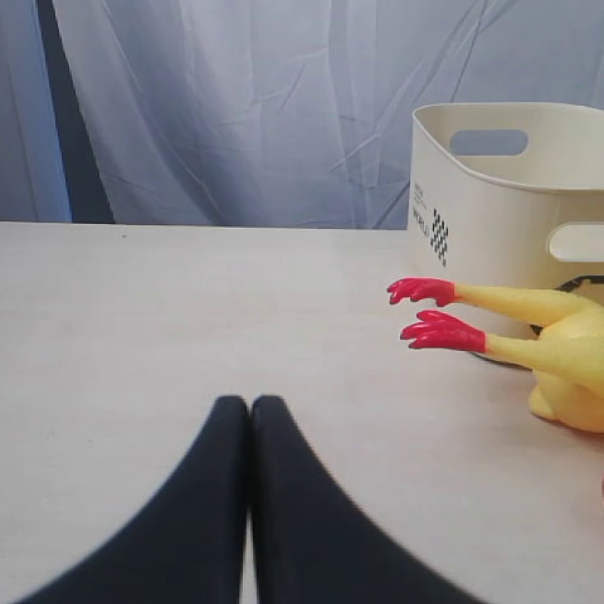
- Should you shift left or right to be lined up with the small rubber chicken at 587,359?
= right
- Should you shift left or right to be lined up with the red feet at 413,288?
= right
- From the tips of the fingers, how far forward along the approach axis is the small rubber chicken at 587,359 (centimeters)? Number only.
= 21.2
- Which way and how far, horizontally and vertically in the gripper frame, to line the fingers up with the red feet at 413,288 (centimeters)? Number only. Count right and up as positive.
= 10.4, -7.4
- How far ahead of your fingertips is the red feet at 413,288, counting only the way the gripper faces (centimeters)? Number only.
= 26.2
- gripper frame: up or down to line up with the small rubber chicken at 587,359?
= down
